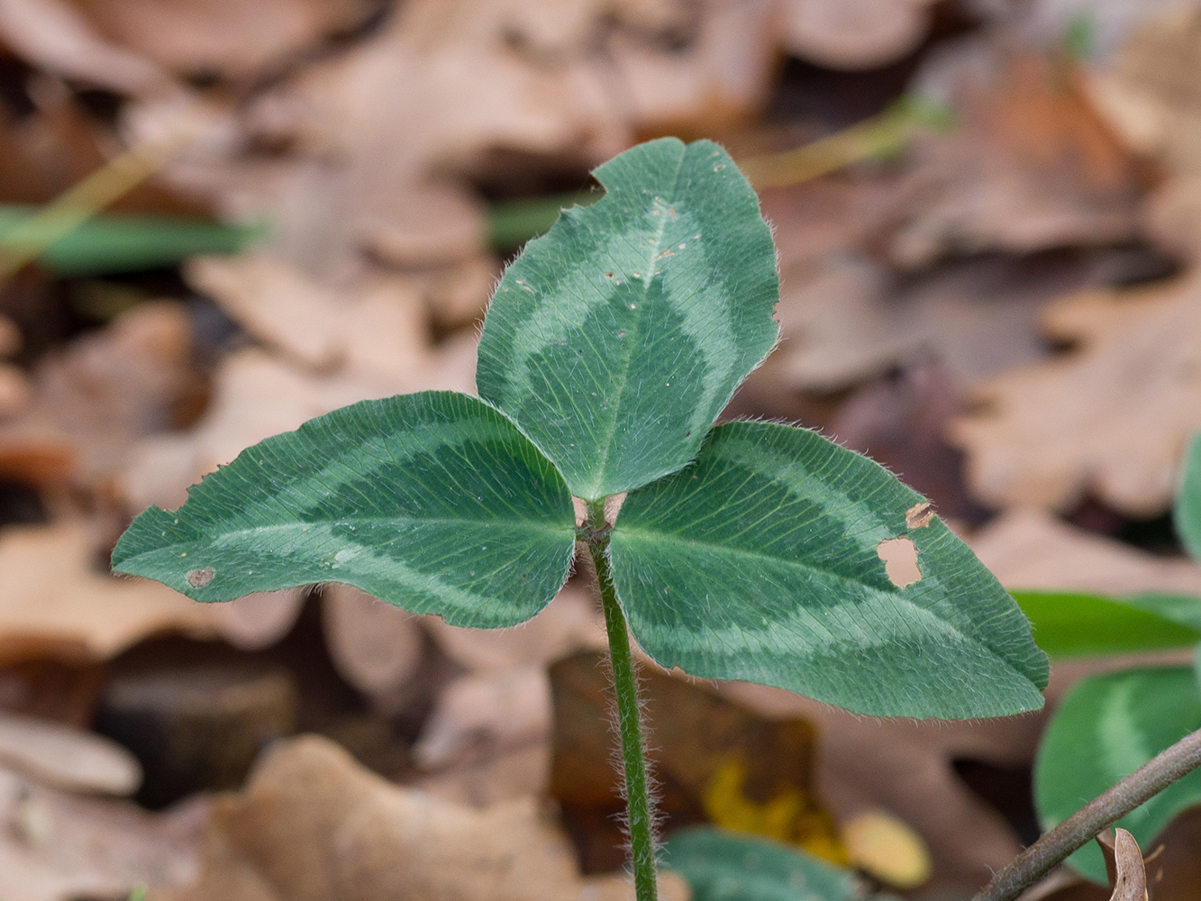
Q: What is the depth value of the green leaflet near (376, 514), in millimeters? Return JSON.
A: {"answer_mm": 129}
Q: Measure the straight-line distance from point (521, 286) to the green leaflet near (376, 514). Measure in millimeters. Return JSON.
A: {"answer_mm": 22}
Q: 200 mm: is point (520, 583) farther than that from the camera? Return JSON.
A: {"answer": false}
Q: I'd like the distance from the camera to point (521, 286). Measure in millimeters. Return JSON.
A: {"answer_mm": 134}
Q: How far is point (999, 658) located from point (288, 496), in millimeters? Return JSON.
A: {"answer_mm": 55}
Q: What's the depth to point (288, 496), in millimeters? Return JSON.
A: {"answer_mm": 128}
